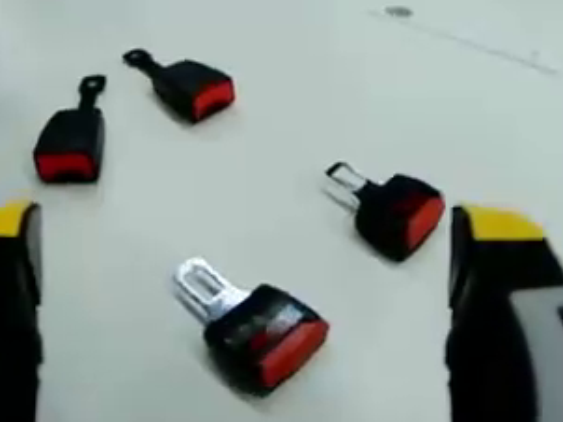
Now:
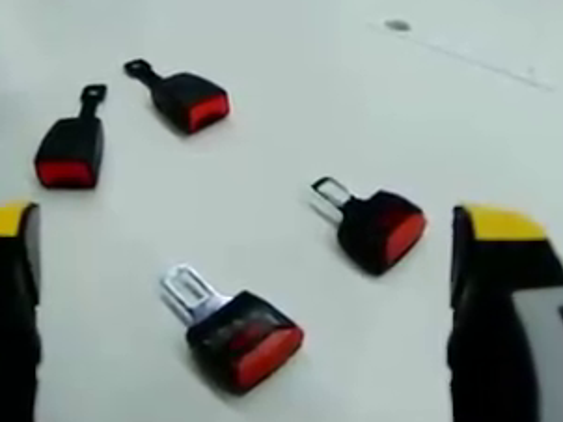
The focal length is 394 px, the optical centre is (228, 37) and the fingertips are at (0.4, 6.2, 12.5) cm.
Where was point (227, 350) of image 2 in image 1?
[249, 348]
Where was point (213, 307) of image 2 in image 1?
[231, 303]
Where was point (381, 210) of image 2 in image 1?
[399, 194]
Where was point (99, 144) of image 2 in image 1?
[101, 136]
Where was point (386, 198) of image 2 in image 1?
[404, 182]
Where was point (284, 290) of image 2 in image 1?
[303, 280]
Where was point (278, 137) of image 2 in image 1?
[285, 123]
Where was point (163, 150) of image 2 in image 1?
[167, 140]
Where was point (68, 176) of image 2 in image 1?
[68, 169]
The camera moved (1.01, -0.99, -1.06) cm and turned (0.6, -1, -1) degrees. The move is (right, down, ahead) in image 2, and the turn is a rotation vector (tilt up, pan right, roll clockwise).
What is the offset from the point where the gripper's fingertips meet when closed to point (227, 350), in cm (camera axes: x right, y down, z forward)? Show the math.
Same point in image 1: (249, 348)
Lens distortion: too large to triangulate
Depth by eye ≈ 14.7 cm
Right of the camera ≈ 0.0 cm
Down from the camera ≈ 15.2 cm
Offset = (right, down, depth) - fingertips = (0.0, 15.2, 14.7) - (0.4, 6.2, 12.5) = (-0.4, 9.0, 2.2) cm
Would the fingertips close on that exact spot? no
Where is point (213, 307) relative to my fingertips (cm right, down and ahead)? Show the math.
Same point in image 1: (231, 303)
Lens distortion: too large to triangulate
Depth by eye ≈ 18.7 cm
Right of the camera ≈ -0.9 cm
Down from the camera ≈ 15.4 cm
Offset = (right, down, depth) - fingertips = (-0.9, 15.4, 18.7) - (0.4, 6.2, 12.5) = (-1.3, 9.2, 6.2) cm
Would the fingertips close on that exact spot? no
